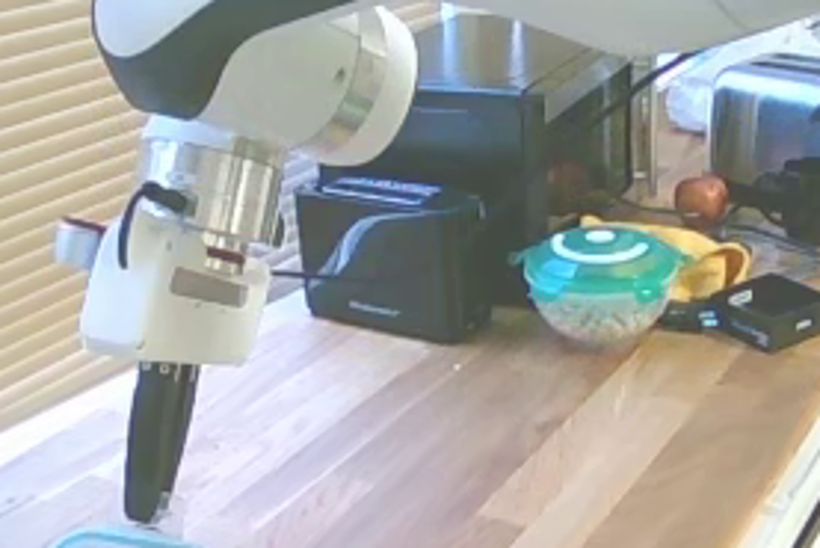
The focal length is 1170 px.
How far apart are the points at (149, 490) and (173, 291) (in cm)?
13.3
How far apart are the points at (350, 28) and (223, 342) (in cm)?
23.3
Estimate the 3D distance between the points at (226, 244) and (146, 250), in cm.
8.2
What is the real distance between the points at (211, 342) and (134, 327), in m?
0.11
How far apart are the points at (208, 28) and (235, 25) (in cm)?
1.4
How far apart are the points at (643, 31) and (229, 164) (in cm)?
27.7
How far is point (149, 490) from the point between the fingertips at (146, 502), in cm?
1.4
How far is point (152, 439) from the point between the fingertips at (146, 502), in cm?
4.3
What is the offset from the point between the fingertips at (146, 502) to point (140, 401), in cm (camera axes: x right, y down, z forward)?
0.2, -6.2, -2.0
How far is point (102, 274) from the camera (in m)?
0.62
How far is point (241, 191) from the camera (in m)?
0.68
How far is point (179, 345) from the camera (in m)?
0.67
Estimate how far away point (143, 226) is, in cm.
62.3
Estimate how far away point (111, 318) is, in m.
0.61
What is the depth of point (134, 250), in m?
0.62
